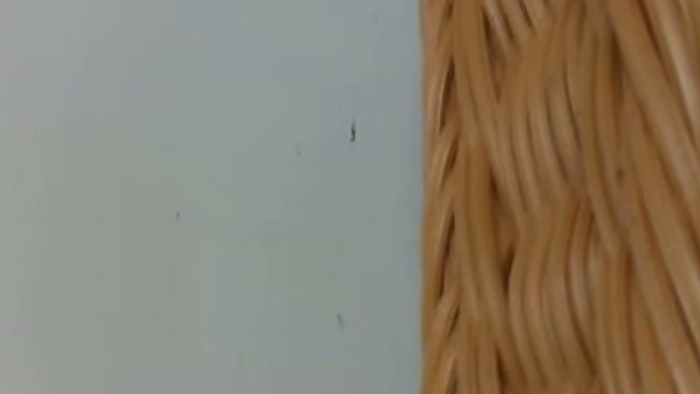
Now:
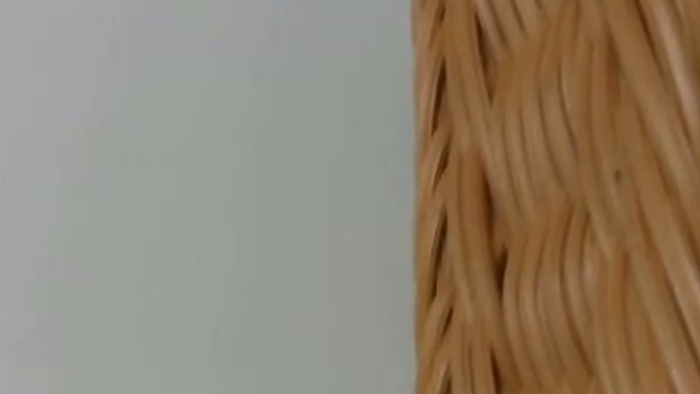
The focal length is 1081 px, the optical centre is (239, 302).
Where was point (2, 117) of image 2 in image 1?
out of view
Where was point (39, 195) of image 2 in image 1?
out of view
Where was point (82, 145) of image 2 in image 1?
out of view
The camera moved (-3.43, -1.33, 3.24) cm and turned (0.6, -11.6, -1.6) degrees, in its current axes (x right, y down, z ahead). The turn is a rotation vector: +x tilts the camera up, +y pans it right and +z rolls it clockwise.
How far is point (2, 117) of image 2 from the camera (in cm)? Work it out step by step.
In image 1: out of view, so can't triangulate
Depth ≈ 22.4 cm
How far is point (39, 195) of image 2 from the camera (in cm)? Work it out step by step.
In image 1: out of view, so can't triangulate
Depth ≈ 22.3 cm
